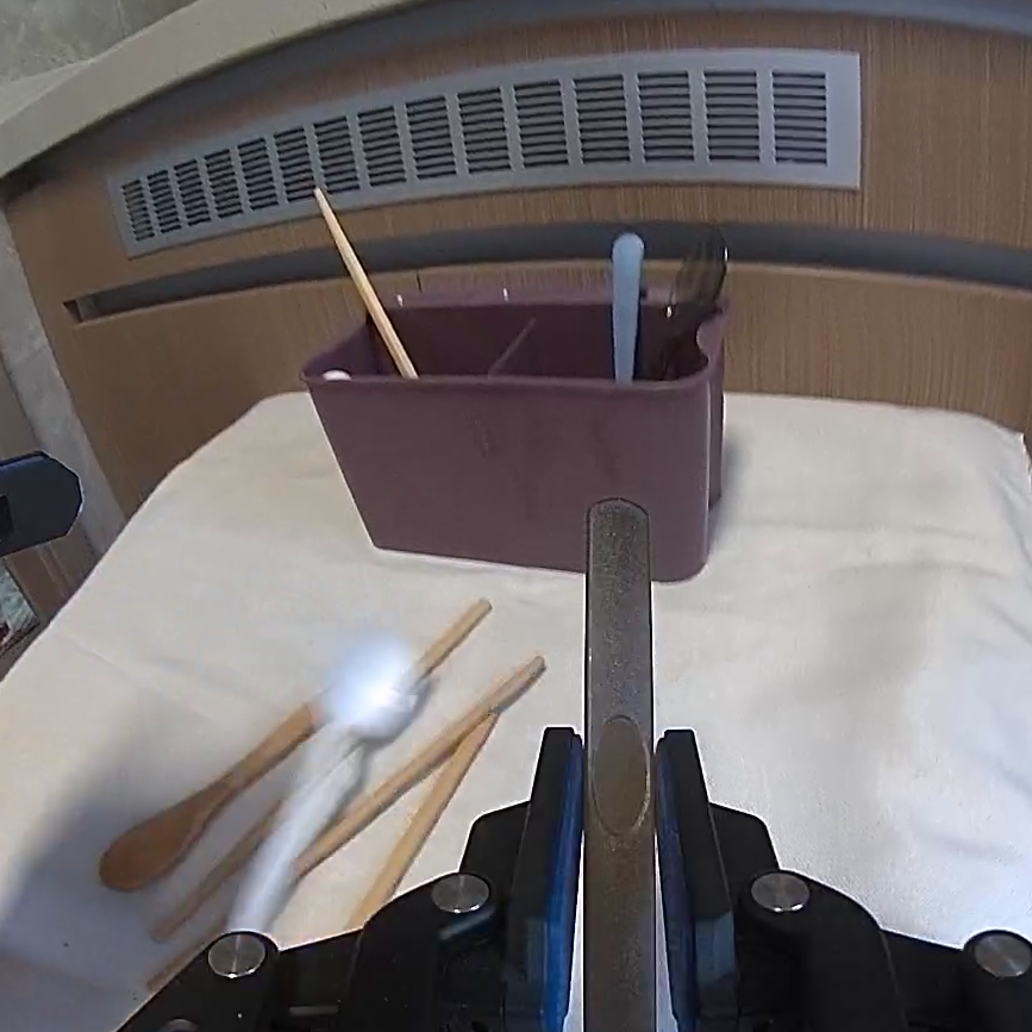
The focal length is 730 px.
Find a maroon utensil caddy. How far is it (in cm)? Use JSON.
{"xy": [486, 458], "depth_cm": 30.8}
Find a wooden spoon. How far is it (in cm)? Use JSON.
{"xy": [161, 840], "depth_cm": 23.4}
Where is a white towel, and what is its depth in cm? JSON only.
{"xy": [869, 657], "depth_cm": 27.9}
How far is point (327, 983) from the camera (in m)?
0.067
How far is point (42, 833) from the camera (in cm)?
24.0
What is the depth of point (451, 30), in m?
0.346
